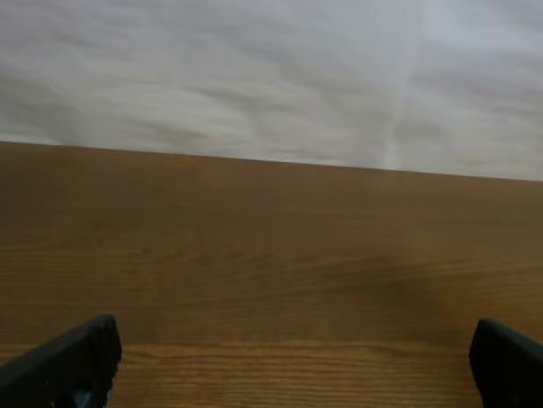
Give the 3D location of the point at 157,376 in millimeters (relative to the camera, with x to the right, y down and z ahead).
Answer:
(-83, 127, 274)

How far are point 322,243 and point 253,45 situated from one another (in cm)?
31.9

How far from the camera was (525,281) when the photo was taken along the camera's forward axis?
41.5 centimetres

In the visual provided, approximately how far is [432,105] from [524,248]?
0.901 feet

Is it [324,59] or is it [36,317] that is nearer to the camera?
[36,317]

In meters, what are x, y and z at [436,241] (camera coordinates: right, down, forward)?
(0.218, 0.050, 0.473)

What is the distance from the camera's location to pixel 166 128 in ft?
2.006

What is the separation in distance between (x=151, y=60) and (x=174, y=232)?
0.938 feet

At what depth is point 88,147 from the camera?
2.027 feet

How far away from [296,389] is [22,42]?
0.582 m

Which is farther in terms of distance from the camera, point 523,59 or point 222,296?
point 523,59

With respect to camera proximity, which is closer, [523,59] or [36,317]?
[36,317]

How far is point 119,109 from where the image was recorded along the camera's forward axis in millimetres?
590

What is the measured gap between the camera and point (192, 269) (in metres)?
0.381

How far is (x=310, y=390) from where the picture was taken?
27.4cm

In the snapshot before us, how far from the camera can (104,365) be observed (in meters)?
0.095

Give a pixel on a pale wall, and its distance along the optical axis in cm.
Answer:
(277, 79), 58.2 cm

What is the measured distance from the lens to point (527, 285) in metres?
0.411
